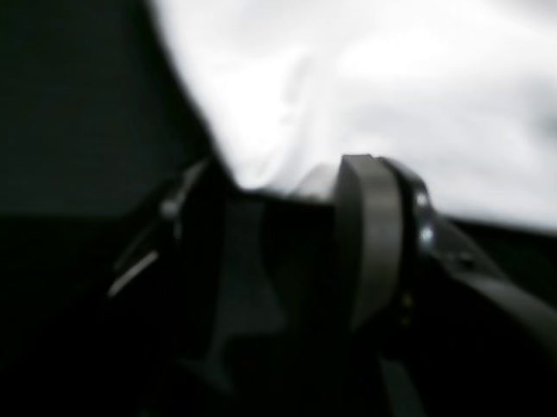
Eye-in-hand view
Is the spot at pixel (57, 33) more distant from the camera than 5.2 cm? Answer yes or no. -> Yes
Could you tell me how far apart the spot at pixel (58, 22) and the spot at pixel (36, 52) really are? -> 0.9 cm
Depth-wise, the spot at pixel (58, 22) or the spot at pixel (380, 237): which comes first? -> The spot at pixel (380, 237)
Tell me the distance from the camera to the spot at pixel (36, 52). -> 11.4 cm
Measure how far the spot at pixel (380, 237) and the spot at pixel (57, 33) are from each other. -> 9.2 cm
